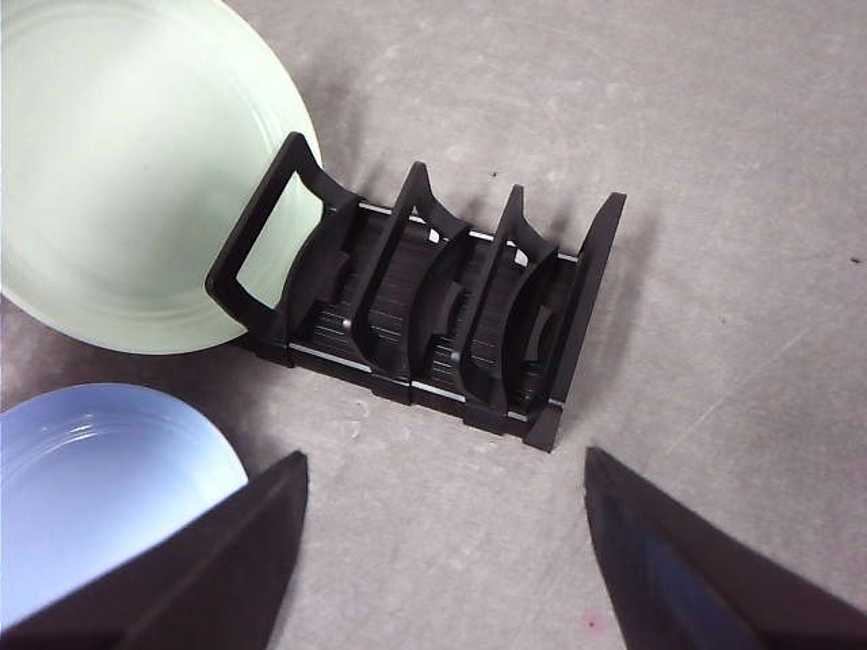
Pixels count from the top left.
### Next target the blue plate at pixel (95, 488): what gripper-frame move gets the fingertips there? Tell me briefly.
It's 7.6 in left, 5.3 in down and 7.0 in forward.

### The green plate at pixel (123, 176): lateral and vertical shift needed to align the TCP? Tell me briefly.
6.8 in left and 1.0 in up in the gripper frame.

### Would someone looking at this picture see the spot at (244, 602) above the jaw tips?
No.

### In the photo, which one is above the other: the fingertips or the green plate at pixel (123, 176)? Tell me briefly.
The green plate at pixel (123, 176) appears above the fingertips in the photo.

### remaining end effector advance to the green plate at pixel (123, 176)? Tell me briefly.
Around 9.1 in forward.

